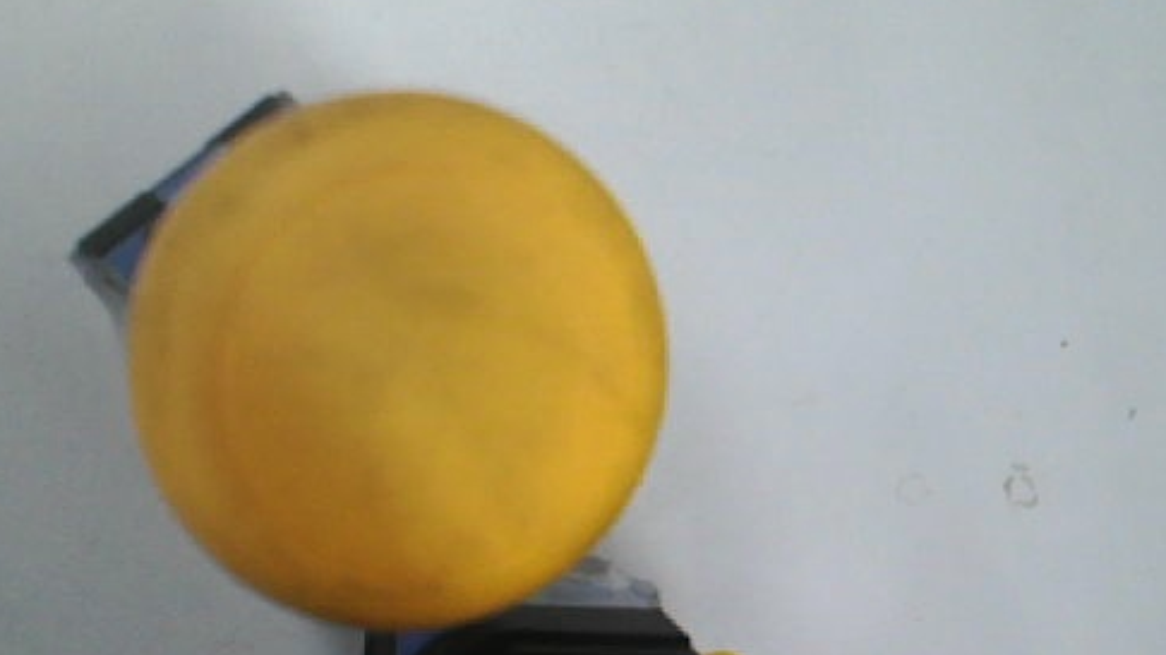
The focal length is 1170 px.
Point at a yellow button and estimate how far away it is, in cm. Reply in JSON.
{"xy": [401, 322], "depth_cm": 8.0}
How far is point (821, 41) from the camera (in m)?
0.173
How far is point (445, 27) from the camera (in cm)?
15.0
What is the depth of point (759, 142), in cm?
17.2
